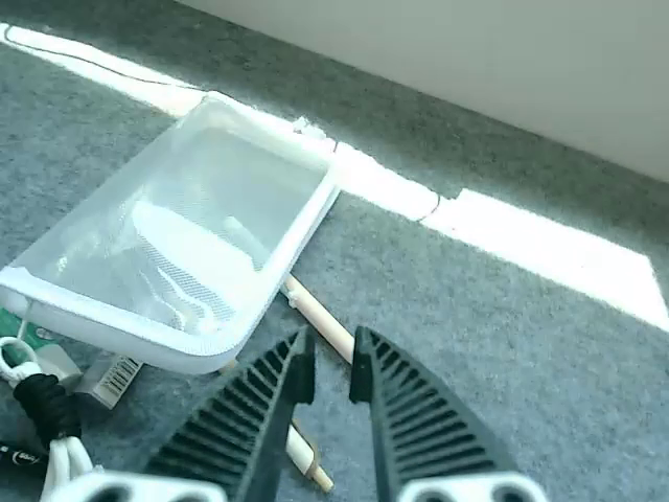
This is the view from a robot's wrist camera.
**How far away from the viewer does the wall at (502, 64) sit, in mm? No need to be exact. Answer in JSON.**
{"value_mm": 439}

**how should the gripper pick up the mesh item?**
pinch its raised white rim gently

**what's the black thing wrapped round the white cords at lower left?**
a black tie or band

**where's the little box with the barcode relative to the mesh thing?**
It's next to the mesh pouch's near edge, partly tucked under it.

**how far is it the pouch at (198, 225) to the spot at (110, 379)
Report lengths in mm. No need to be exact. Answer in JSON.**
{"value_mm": 120}

